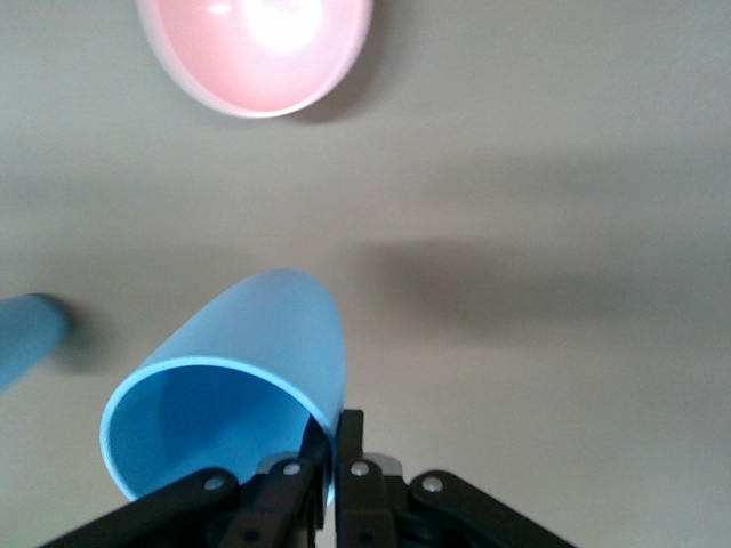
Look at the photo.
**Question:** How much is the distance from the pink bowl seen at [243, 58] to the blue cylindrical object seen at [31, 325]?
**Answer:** 12 in

